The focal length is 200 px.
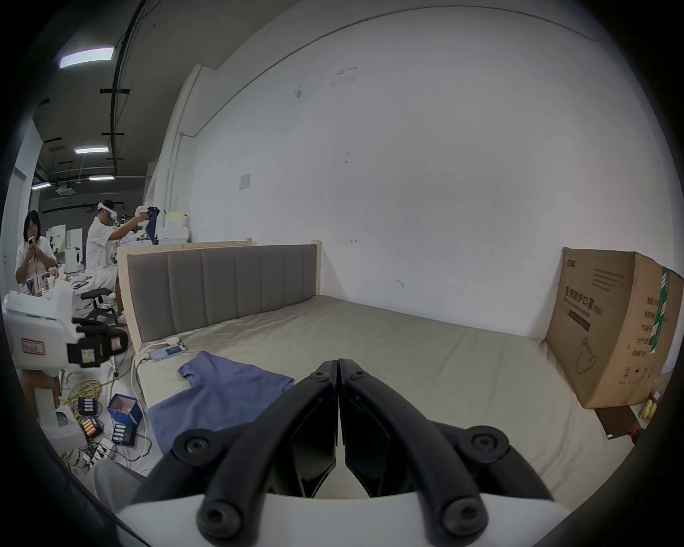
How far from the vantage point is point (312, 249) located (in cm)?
135.7

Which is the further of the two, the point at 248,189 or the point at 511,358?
the point at 248,189

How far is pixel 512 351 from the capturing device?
0.639 metres

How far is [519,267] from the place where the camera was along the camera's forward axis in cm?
77.1

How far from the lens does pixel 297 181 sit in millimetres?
1484

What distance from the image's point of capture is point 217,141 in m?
2.297

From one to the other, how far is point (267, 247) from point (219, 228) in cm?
179.2

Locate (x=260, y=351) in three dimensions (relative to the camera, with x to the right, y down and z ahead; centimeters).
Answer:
(-29.3, 28.0, 66.0)

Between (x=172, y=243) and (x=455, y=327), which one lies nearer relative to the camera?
(x=455, y=327)

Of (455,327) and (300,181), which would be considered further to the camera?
(300,181)

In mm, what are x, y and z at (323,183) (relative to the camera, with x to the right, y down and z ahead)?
(-133, -653, 1362)

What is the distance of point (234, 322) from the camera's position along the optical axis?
2.838 feet

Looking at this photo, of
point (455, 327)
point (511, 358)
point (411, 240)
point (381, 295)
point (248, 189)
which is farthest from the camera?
point (248, 189)

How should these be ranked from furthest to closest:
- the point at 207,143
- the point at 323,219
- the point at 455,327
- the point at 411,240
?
the point at 207,143 → the point at 323,219 → the point at 411,240 → the point at 455,327

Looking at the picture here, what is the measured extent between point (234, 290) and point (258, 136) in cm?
180.1

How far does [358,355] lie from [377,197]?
909 millimetres

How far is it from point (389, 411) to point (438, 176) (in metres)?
1.180

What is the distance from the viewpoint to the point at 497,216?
80.7cm

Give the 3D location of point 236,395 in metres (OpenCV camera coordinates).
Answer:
(-0.278, 0.320, 0.423)

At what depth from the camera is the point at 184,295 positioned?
2.202 ft

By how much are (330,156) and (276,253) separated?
807 millimetres

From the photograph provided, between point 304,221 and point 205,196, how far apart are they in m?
2.260

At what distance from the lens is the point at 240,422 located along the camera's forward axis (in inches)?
13.53
